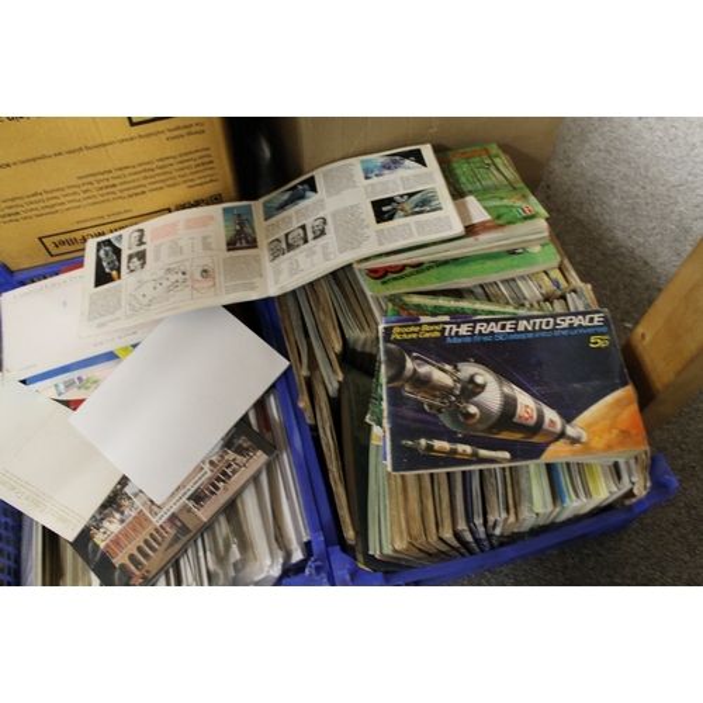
The distance from the camera to the space magazine cover is 0.647 m.
Looking through the camera, the white paper sheet at pixel (179, 397) is about 0.767 m away.
Given the spot at (634, 252) and the spot at (404, 273), the farther one from the lens is the spot at (634, 252).
By my estimate, the open magazine is 0.795 m from the camera.
The range from the camera to the blue plastic crate at pixel (477, 561) is 0.704 m.
The camera is separated from the spot at (312, 184) by 0.818 m.
From where the picture was taken, the spot at (21, 146) is about 0.721 m away.
Between the white paper sheet at pixel (179, 397) and the blue plastic crate at pixel (477, 561), the distance is 0.332 m.
